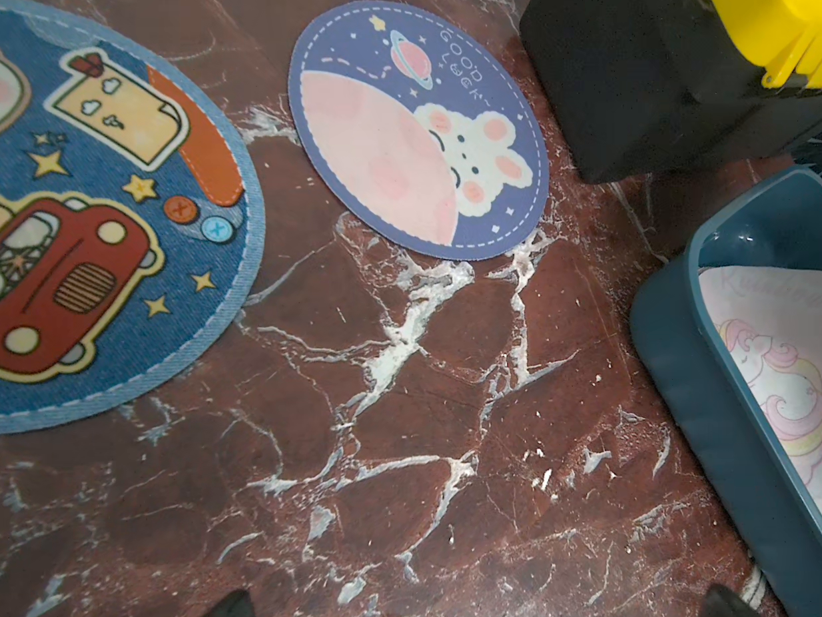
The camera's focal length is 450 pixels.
Query: Against the bunny coaster near (419, 132), is the bear-car coaster near (25, 208) farther from or nearer to the camera? Reply farther or closer.
Result: closer
Query: If the robot picked up the bear-car coaster near (25, 208), which horizontal direction would it need to carry it to reach the bunny coaster near (419, 132)?
Result: right
